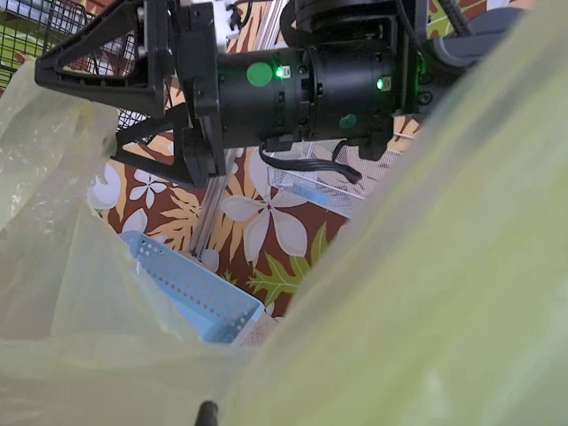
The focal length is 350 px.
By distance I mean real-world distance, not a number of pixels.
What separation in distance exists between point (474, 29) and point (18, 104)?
258 millimetres

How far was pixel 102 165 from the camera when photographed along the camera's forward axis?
24.3 cm

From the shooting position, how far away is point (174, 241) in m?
0.853

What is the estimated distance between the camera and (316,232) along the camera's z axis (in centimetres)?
77.8

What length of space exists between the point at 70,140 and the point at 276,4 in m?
0.705

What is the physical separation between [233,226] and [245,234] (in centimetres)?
4.2

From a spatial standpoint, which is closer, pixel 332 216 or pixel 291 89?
pixel 291 89

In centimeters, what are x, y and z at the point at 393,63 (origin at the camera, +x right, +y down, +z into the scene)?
(6.1, -8.1, 22.1)

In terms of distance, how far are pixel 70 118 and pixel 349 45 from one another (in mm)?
184

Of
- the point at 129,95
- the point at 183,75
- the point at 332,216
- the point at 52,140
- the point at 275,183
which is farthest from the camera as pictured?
the point at 332,216

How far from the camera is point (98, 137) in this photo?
0.236 metres

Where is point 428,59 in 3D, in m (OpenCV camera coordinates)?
(0.073, -0.076, 0.205)

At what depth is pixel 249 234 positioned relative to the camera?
0.867m

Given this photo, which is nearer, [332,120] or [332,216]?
[332,120]

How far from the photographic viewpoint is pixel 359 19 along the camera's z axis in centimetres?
21.5

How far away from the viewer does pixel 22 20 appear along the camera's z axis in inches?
15.53

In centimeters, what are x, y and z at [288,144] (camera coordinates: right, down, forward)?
(0.1, -4.1, 22.8)

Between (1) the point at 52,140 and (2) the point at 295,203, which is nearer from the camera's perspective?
(1) the point at 52,140

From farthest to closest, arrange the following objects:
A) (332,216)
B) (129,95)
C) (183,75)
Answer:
(332,216) → (183,75) → (129,95)

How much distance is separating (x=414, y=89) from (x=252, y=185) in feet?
2.167

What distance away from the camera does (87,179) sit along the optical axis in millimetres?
228

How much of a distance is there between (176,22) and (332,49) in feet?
0.304

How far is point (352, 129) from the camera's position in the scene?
0.232 meters
